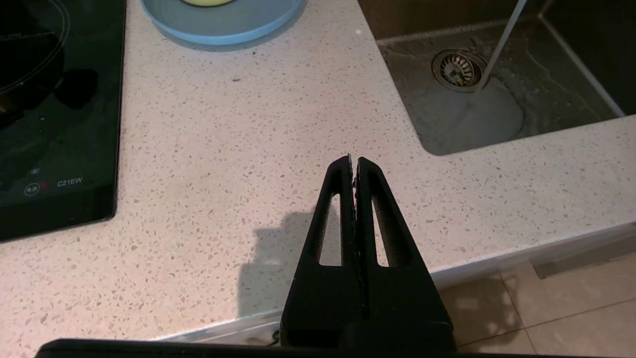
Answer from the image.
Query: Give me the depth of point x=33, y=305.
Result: Point x=33, y=305 sits about 25.0 centimetres away.
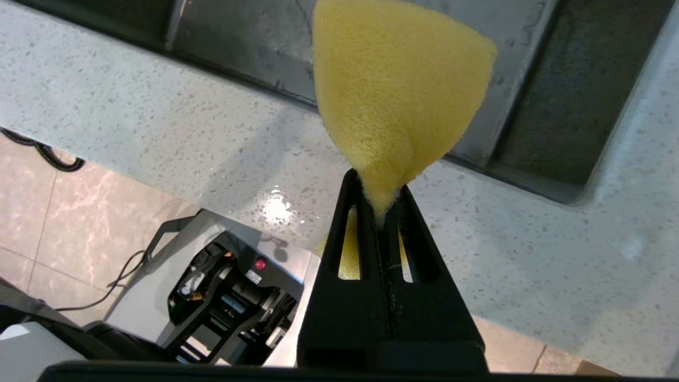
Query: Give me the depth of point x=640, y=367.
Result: Point x=640, y=367 sits about 25.1 centimetres away.
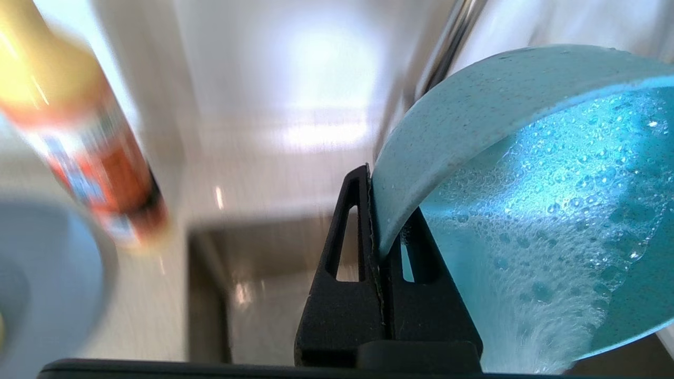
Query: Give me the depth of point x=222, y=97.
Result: Point x=222, y=97 sits about 37.7 centimetres away.
